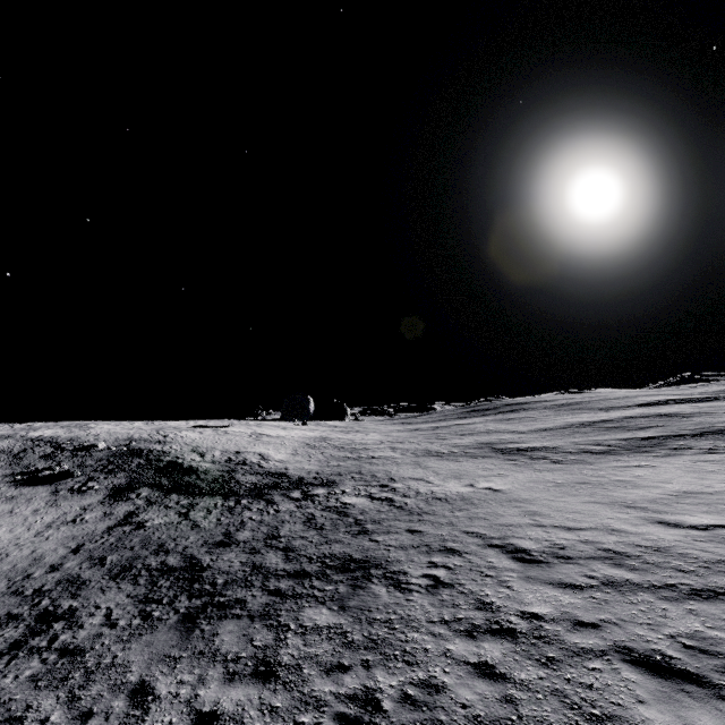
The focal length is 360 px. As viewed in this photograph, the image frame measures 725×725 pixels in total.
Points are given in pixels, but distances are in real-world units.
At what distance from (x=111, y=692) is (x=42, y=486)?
26.7m

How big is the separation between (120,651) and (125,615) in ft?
7.05

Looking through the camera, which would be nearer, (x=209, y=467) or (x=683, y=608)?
(x=683, y=608)

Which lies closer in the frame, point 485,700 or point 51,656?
point 485,700

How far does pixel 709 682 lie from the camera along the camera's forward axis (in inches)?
180

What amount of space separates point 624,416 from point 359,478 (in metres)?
33.6

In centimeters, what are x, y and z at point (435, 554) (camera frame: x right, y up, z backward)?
(204, -535, -1010)

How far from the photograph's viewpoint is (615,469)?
18.1 metres

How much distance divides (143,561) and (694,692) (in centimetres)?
1543

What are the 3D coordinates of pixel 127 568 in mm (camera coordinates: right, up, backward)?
(-8359, -7311, -12891)

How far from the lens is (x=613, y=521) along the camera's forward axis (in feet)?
35.2

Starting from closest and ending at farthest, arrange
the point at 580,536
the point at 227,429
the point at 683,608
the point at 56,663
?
the point at 683,608
the point at 56,663
the point at 580,536
the point at 227,429

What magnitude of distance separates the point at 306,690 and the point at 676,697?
491 cm

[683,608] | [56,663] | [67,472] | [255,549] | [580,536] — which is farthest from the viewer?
[67,472]

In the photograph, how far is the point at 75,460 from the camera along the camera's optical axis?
31406 millimetres

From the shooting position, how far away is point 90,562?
45.9 feet

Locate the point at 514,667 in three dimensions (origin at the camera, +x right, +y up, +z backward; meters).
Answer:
(2.24, -4.48, -5.32)

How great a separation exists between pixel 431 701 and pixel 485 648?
139 cm

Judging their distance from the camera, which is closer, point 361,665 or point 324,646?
point 361,665

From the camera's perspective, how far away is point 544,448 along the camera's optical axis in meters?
27.2

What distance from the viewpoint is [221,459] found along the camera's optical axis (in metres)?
32.8

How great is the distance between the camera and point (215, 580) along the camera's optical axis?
1068 cm

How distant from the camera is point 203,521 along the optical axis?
17391 mm
